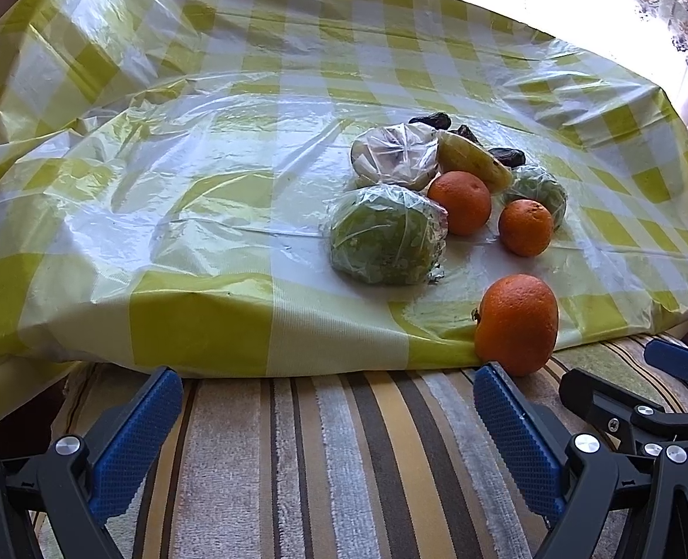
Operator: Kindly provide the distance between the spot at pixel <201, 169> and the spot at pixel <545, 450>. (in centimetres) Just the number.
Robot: 25
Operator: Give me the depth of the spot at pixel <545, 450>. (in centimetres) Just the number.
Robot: 7
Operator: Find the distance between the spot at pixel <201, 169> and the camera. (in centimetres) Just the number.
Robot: 23
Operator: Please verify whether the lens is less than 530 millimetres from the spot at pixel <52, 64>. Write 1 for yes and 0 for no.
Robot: 1
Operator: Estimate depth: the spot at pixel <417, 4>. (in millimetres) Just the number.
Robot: 513
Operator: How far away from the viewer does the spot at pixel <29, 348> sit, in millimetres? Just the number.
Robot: 108
